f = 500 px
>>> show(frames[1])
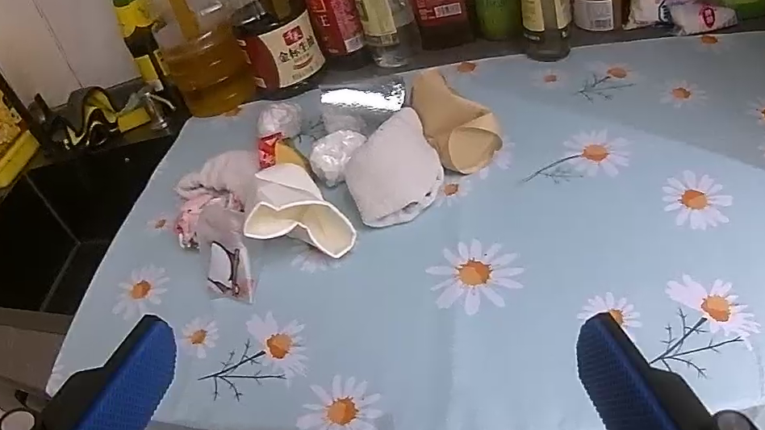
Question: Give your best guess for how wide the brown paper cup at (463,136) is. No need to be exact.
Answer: 5 centimetres

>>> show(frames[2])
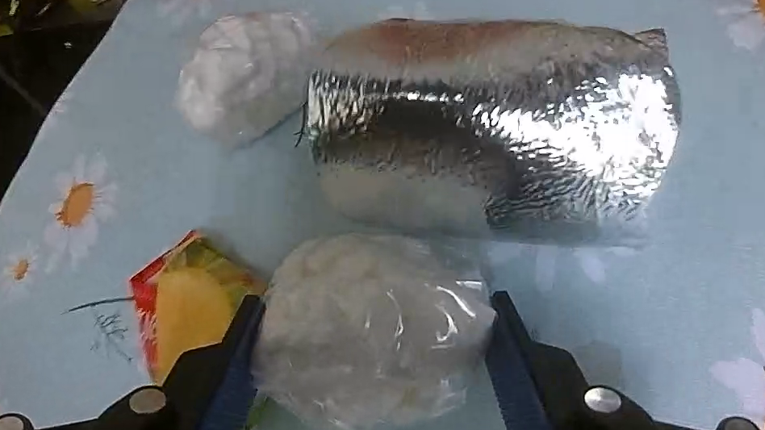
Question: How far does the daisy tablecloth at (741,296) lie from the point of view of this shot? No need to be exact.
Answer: 11 centimetres

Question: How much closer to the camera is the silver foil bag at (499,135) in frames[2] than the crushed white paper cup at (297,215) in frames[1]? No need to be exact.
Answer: 26 centimetres

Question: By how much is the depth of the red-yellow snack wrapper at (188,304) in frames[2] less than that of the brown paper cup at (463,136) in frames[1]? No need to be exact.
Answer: 25 centimetres

